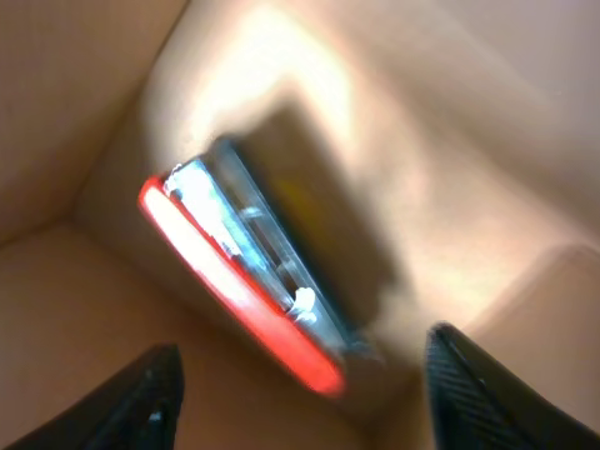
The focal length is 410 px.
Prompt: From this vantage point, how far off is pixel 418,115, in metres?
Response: Roughly 0.162 m from the viewpoint.

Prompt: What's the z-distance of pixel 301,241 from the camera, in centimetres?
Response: Somewhere near 18.1 cm.

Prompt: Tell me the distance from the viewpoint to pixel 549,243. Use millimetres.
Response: Close to 172 mm.

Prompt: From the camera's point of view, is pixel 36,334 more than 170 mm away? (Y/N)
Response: N

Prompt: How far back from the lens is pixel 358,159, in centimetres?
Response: Somewhere near 16.9 cm.

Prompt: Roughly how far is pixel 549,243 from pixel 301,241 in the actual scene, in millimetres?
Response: It comes to 105 mm.

